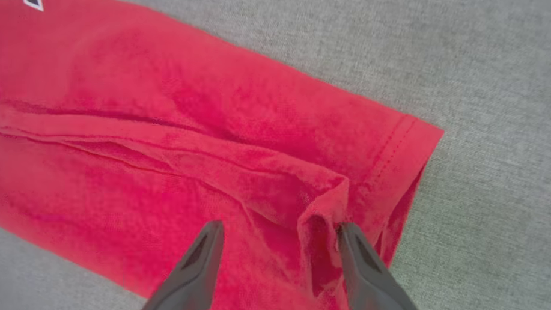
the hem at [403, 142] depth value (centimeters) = 12.5
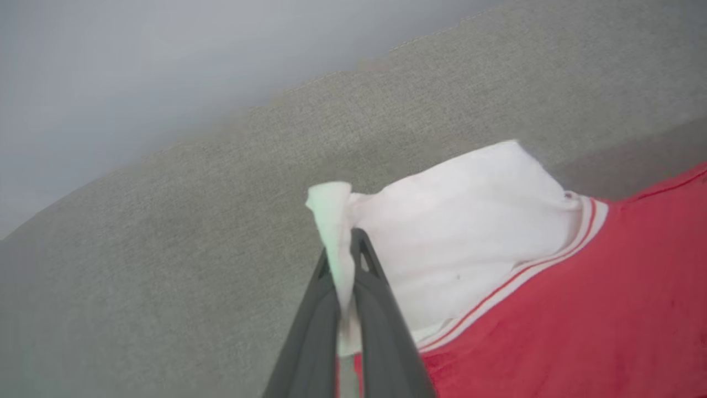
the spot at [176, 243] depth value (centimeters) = 22.2
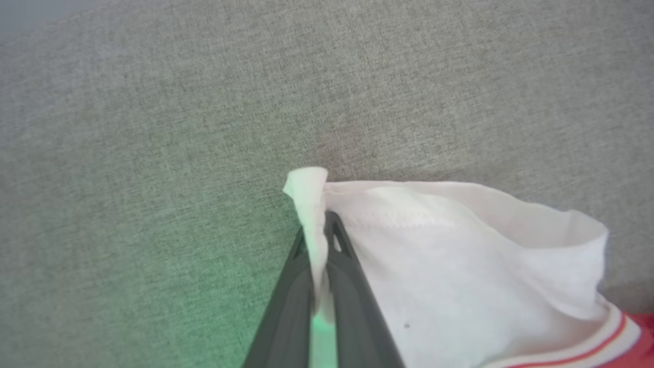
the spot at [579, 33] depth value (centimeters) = 11.7
